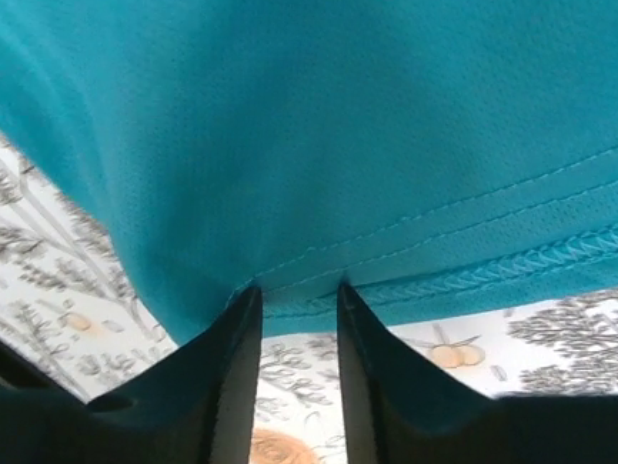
Operator: distance from camera to the spot at pixel (4, 99), in cm? Round it. Tell me briefly.
Robot: Looks like 13 cm.
Operator: distance from camera to the spot at pixel (348, 319), in cm? Round it. Tell me briefly.
Robot: Looks like 12 cm.
Operator: distance from camera to the spot at pixel (117, 70), in cm? Round it. Tell me briefly.
Robot: Looks like 11 cm.
Operator: distance from camera to the spot at pixel (316, 400), in cm? Round it. Tell me briefly.
Robot: Looks like 20 cm.
Operator: distance from camera to the spot at pixel (144, 126), in cm? Round it. Tell me briefly.
Robot: Looks like 12 cm.
